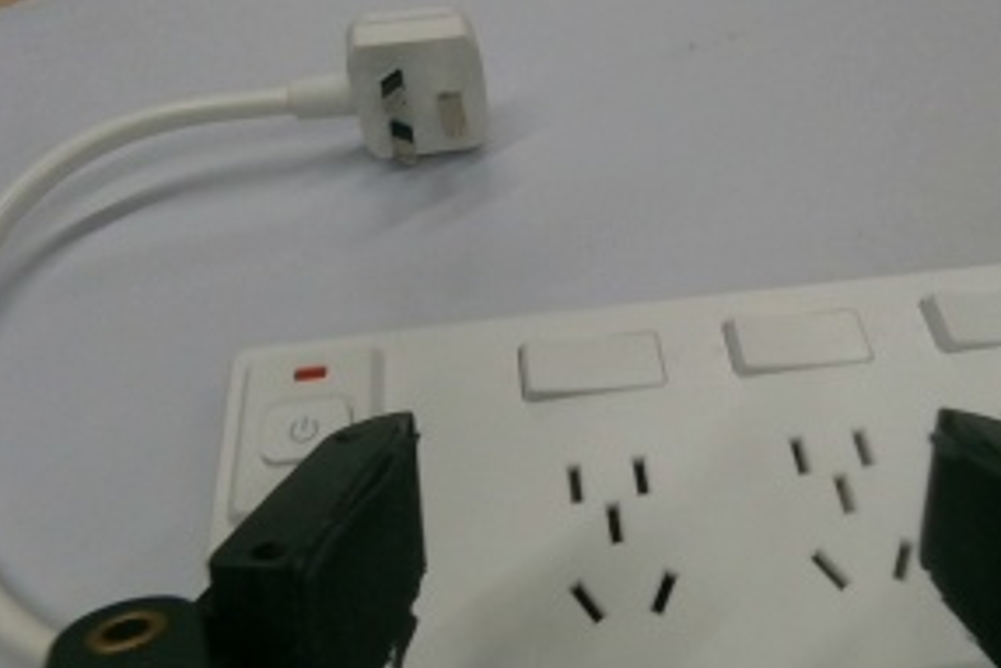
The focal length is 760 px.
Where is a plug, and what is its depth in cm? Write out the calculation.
Pixel: (414, 61)
Opposite edges: (356, 96), (482, 68)
Size in pixels = √((482 - 356)² + (96 - 68)²) = 129 px
Actual size ≈ 3.5 cm
Distance from the camera = focal length × actual size / size in pixels = 760 × 3.5 / 129 = 20.6 cm
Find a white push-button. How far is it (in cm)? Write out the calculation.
Pixel: (589, 365)
Opposite edges: (521, 371), (661, 360)
Size in pixels = √((661 - 521)² + (371 - 360)²) = 140 px
Actual size ≈ 2.9 cm
Distance from the camera = focal length × actual size / size in pixels = 760 × 2.9 / 140 = 15.7 cm
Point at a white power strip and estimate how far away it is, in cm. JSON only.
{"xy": [677, 452], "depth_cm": 15.0}
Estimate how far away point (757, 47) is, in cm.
25.3
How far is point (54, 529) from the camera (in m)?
0.17
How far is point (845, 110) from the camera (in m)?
0.24
